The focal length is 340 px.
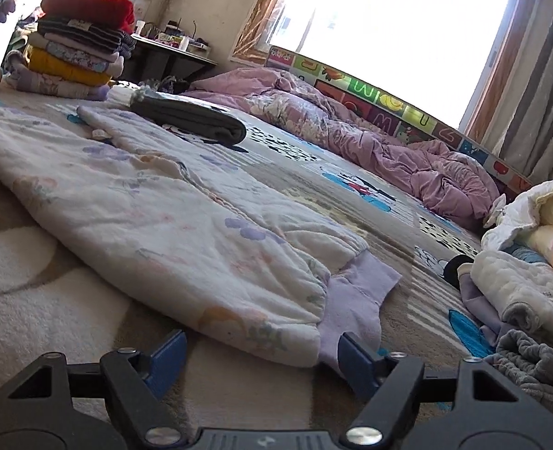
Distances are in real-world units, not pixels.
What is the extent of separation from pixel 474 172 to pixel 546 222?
697 millimetres

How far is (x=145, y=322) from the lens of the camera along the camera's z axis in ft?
0.539

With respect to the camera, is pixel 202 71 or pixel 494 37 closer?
pixel 494 37

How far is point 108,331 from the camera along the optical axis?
14.7 cm

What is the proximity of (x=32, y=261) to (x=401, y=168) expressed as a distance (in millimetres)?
1483

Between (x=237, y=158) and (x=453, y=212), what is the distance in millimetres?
1068

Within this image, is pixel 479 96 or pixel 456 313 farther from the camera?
pixel 479 96

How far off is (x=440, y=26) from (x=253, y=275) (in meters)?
2.076

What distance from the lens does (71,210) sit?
0.616ft

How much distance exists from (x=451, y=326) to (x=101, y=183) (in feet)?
1.187

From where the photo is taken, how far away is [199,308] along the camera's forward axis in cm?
16.4

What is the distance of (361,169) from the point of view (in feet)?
4.435

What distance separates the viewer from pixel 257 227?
10.25 inches

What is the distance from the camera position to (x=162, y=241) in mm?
200

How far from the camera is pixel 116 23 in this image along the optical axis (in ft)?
1.687

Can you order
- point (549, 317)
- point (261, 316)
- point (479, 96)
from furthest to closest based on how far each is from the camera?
point (479, 96)
point (549, 317)
point (261, 316)

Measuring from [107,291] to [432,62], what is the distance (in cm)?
204.8

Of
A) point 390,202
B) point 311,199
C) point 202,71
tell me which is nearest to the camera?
point 311,199

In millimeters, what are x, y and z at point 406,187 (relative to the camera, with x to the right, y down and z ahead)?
(558, -168, 1396)

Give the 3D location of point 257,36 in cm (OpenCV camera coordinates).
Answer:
(-10.8, -117.5, 190.0)

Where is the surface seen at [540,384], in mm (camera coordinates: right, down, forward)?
(203, 113, 180)

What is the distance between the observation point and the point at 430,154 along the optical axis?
1545 millimetres
